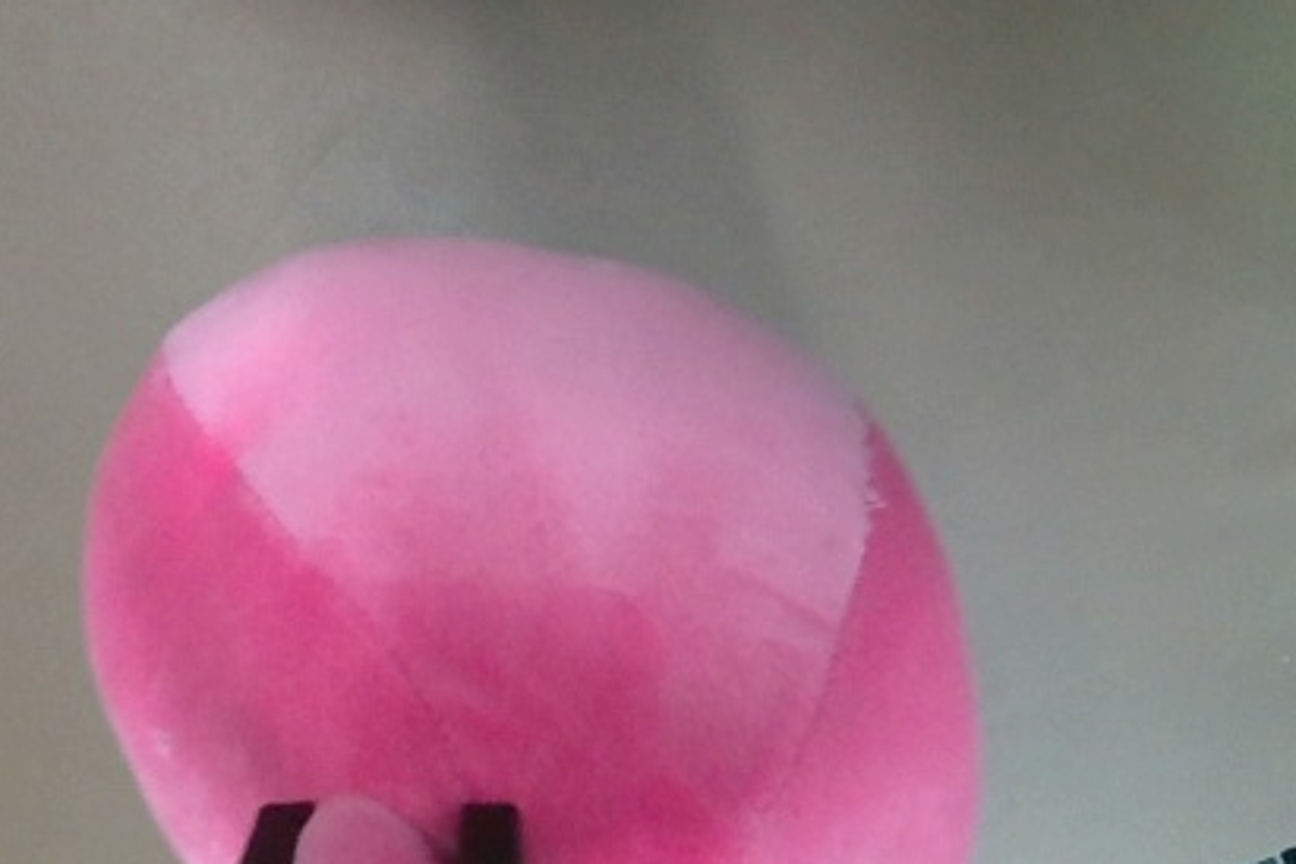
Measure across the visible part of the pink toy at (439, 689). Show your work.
Actual size ≈ 13.1 cm
Endpoints: (139, 781), (936, 539)
Size in the image = sqrt((936 - 139)^2 + (781 - 539)^2) = 833 px
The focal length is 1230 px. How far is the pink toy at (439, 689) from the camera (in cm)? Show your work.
Distance from the camera = focal length * actual size / size in the image = 1230 * 13.1 / 833 = 19.3 cm
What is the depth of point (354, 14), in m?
0.425
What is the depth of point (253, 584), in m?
0.181
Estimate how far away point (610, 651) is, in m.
0.172
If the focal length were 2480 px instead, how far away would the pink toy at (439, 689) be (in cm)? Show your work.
Distance from the camera = focal length * actual size / size in the image = 2480 * 13.1 / 833 = 39.0 cm
